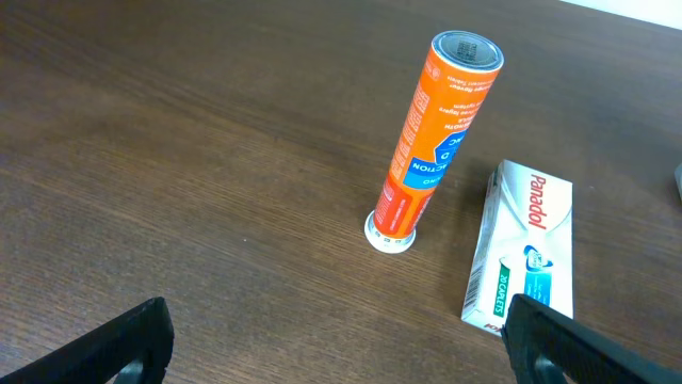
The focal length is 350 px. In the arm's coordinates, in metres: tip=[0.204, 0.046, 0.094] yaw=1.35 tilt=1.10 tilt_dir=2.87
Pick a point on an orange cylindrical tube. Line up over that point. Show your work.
Orange cylindrical tube: at (465, 59)
Going straight down, the gripper lands at: (317, 378)
Gap right in the image: about 0.045 m
Gap up in the image: about 0.089 m
Image right, in the arm's axes = (cos(yaw), sin(yaw)) = (cos(1.35), sin(1.35)) = (0.219, 0.976)
Image up, in the arm's axes = (-sin(yaw), cos(yaw)) = (-0.976, 0.219)
Move = gap right * image right + gap up * image up = 0.045 * (0.219, 0.976) + 0.089 * (-0.976, 0.219) = (-0.077, 0.063) m
Goal = tip + move = (0.204, 0.046) + (-0.077, 0.063) = (0.127, 0.109) m
Distance to move = sqrt((-0.077)^2 + 0.063^2) = 0.099 m
Lined up already (within 0.02 m)? 0.099 >= 0.02, so no
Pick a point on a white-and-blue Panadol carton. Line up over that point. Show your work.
White-and-blue Panadol carton: at (522, 257)
Going straight down, the gripper lands at: (317, 378)
Gap right in the image: about 0.119 m
Gap up in the image: about 0.063 m
Image right, in the arm's axes = (cos(yaw), sin(yaw)) = (cos(1.35), sin(1.35)) = (0.219, 0.976)
Image up, in the arm's axes = (-sin(yaw), cos(yaw)) = (-0.976, 0.219)
Move = gap right * image right + gap up * image up = 0.119 * (0.219, 0.976) + 0.063 * (-0.976, 0.219) = (-0.035, 0.130) m
Goal = tip + move = (0.204, 0.046) + (-0.035, 0.130) = (0.169, 0.176) m
Distance to move = sqrt((-0.035)^2 + 0.130^2) = 0.135 m
Lined up already (within 0.02 m)? 0.135 >= 0.02, so no
